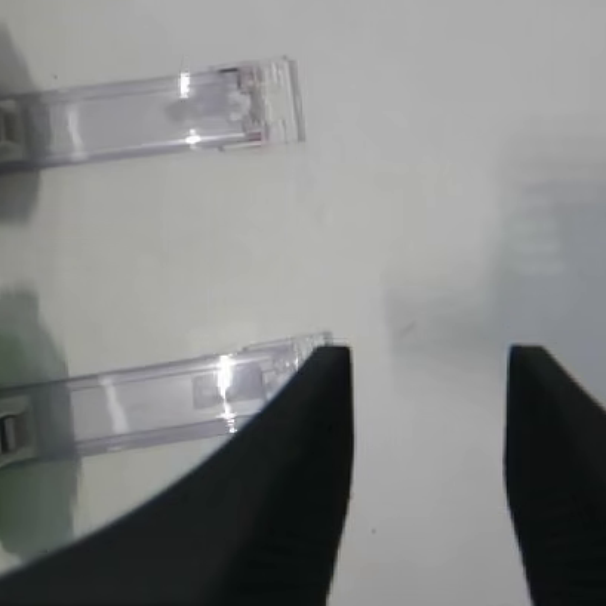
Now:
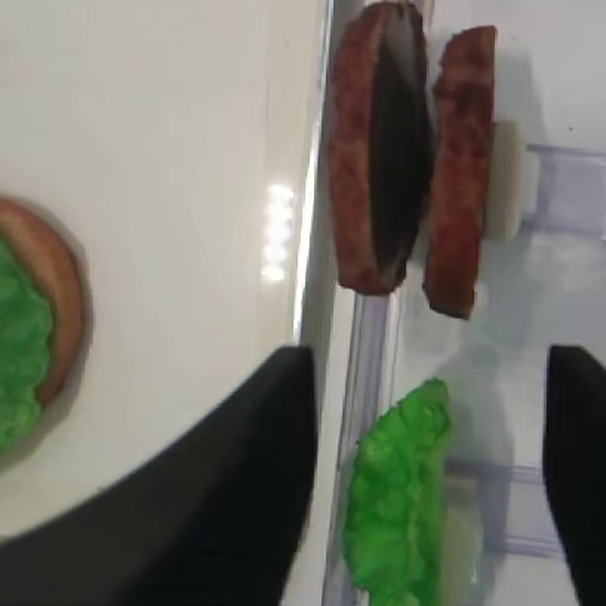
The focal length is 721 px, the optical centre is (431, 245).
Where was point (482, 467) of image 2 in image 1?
[42, 385]
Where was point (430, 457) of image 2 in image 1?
out of view
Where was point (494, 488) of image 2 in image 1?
[56, 402]
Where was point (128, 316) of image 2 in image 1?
out of view
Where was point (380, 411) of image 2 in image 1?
out of view
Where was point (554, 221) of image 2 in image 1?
[57, 154]
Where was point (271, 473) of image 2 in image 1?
on the gripper
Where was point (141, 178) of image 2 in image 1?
out of view
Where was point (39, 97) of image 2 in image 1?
out of view
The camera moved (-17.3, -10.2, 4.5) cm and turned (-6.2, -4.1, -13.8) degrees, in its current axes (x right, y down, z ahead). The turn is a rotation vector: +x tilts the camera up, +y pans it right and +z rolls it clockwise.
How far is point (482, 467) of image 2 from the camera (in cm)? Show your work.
Match in image 1: (42, 385)
Lens distortion: small
Without the rotation = (42, 385) rotated by (6.2, 4.1, 13.8) degrees = (97, 217)
Shift in x = 97 - 482 = -385 px
Pixels from centre = 97 - 431 = -334 px
Depth = (focal length * move right - pixels from centre * move ahead) / shift = (721 * (-17.3) - (-334) * 4.5) / (-385) = (-12473.3 - (-1503)) / (-385) = -10970.3 / (-385) = 28.5 cm
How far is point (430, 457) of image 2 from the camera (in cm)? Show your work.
Match in image 1: out of view, so can't triangulate
Estimated depth ~ 21.3 cm
